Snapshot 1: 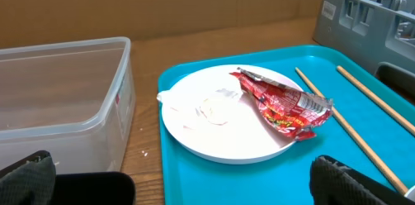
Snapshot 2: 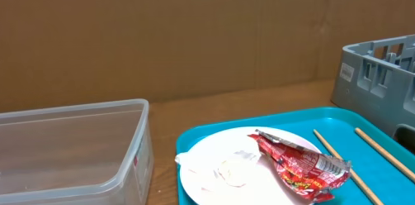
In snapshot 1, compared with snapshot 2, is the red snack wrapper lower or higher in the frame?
higher
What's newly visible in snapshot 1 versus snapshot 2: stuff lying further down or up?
down
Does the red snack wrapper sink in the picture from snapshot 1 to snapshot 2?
yes
